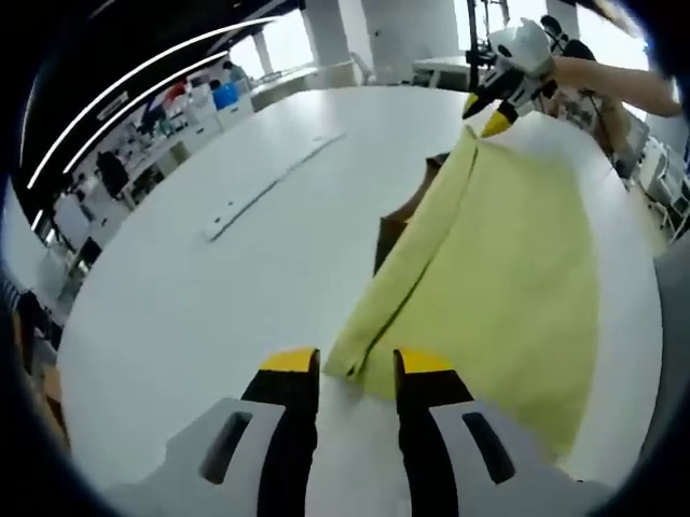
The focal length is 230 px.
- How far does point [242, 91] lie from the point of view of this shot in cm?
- around 221.4 cm
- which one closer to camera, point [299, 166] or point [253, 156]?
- point [299, 166]
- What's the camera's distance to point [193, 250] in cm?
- around 25.4 cm
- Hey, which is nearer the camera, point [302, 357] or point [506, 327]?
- point [302, 357]
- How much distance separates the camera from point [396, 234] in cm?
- around 20.3 cm
